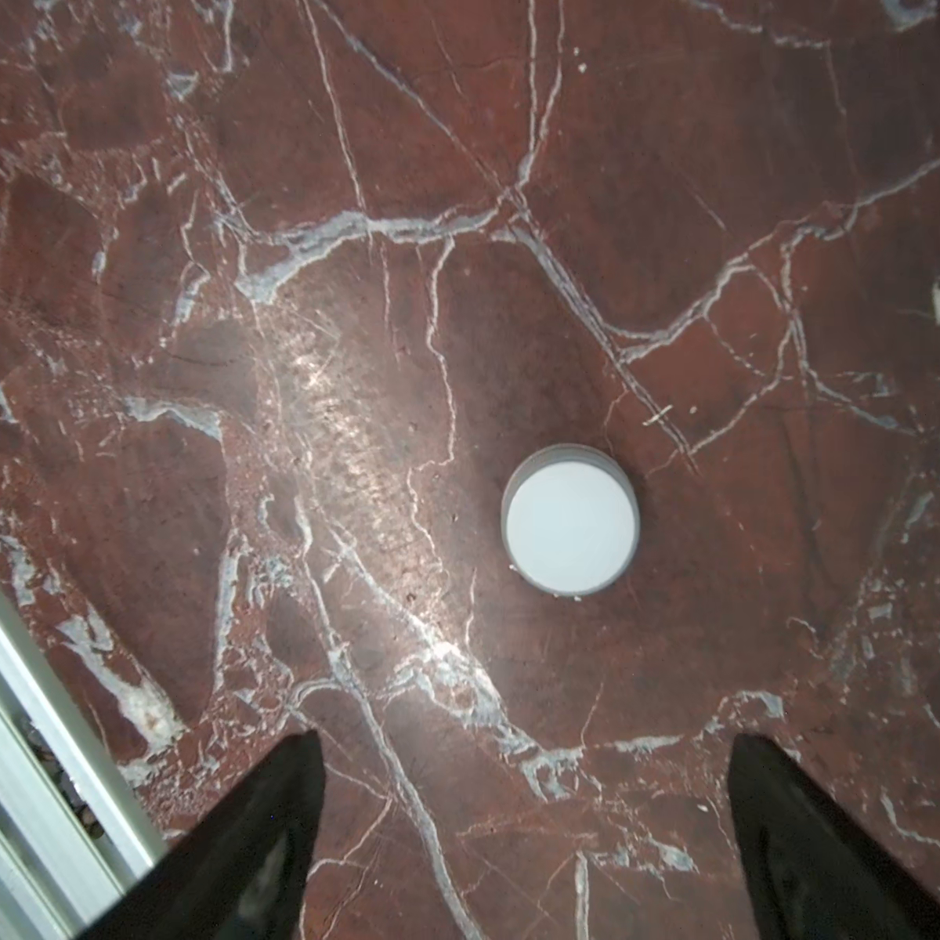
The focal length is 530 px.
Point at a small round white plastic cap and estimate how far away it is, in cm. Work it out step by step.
Pixel: (572, 522)
Edges: (503, 541), (637, 499)
Size in the image = √((637 - 503)² + (541 - 499)²) = 140 px
Physical size ≈ 3.9 cm
Depth = focal length × physical size / size in the image = 530 × 3.9 / 140 = 14.8 cm
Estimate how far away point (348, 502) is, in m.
0.164
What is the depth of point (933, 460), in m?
0.152
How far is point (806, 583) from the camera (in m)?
0.162
